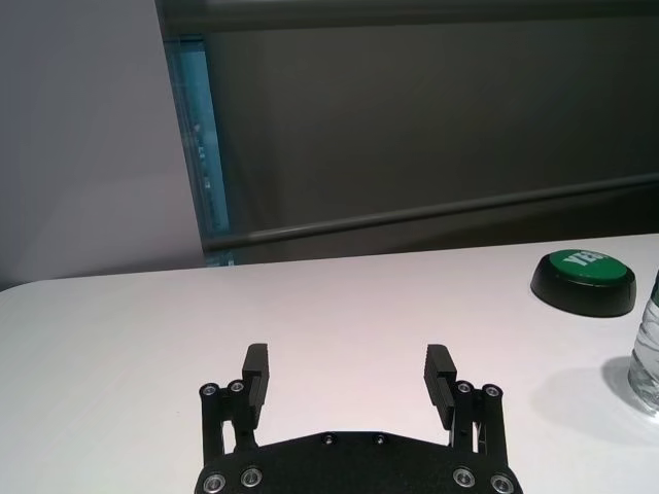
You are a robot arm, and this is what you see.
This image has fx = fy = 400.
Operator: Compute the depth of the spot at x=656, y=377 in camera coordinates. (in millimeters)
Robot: 254
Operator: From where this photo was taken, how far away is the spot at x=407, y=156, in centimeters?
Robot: 89.4
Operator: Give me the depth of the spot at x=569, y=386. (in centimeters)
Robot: 28.0
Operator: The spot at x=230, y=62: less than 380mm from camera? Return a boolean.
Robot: false
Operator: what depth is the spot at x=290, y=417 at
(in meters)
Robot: 0.269
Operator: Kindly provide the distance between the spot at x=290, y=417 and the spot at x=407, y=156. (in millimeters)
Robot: 728
